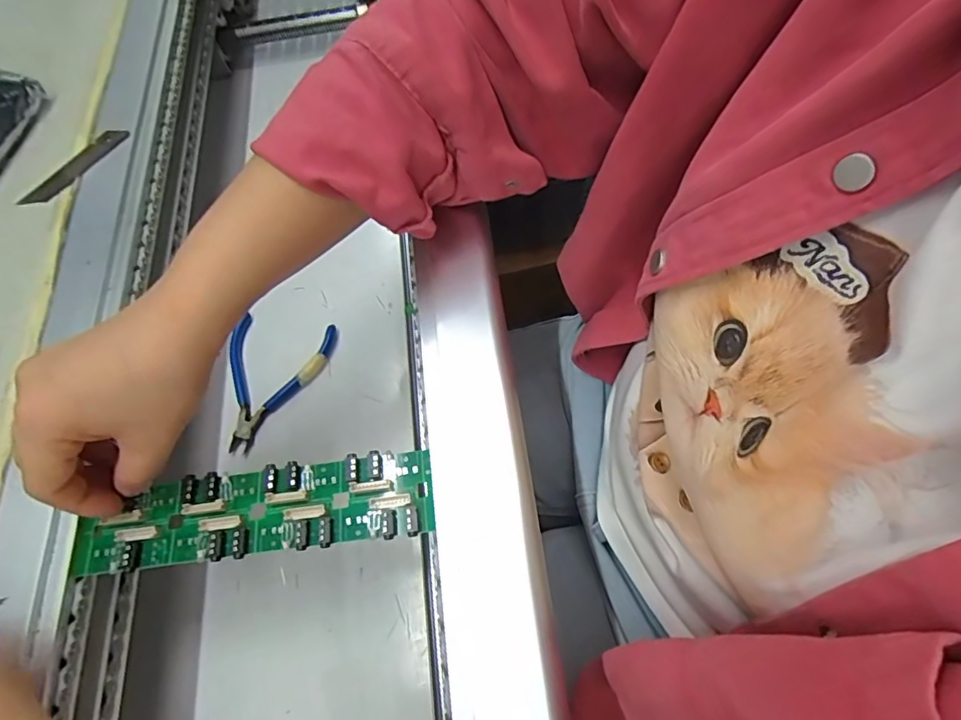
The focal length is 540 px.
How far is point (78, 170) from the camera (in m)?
0.370
